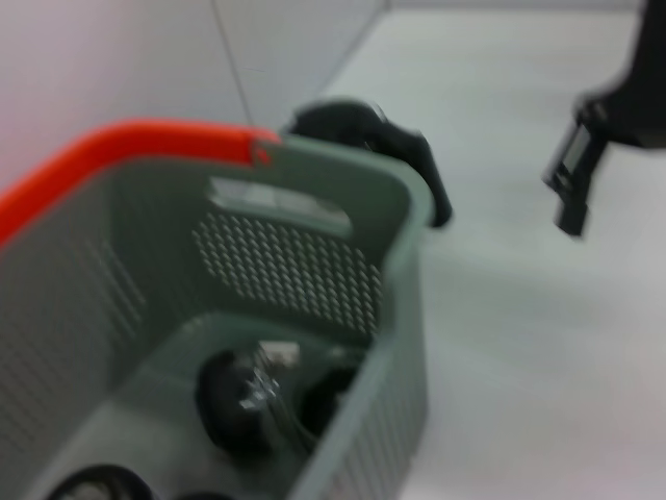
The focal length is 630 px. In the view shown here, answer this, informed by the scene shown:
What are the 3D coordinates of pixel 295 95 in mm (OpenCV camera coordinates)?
(-34, -177, 707)

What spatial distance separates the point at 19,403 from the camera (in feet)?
1.399

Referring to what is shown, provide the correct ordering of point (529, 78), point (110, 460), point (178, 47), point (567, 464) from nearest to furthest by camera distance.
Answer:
1. point (567, 464)
2. point (110, 460)
3. point (178, 47)
4. point (529, 78)

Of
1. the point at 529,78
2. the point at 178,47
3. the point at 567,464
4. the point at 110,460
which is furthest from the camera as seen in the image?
the point at 529,78

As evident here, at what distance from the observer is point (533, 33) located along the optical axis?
2.513ft

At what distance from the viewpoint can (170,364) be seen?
1.671ft

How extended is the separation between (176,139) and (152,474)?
0.232 m

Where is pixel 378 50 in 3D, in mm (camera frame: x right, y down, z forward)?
(67, -260, 812)

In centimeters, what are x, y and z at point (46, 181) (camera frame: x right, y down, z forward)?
(-17.5, -4.5, 40.1)

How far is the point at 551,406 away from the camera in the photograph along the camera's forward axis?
0.426 metres

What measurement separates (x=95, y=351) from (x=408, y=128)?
1.288 ft

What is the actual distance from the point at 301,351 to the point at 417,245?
0.718ft

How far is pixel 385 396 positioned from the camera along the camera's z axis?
12.92 inches

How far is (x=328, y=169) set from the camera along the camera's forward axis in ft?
1.186

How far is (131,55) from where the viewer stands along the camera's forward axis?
1.592 ft

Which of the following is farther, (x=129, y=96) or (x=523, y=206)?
(x=523, y=206)

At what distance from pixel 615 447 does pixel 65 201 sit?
0.382 metres

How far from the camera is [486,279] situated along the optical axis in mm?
514

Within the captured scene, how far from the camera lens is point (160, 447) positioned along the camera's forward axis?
0.458 m

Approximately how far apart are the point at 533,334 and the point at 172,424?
274 mm

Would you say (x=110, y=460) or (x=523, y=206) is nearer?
(x=110, y=460)

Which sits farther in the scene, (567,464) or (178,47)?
(178,47)

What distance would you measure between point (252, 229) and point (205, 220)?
38 mm
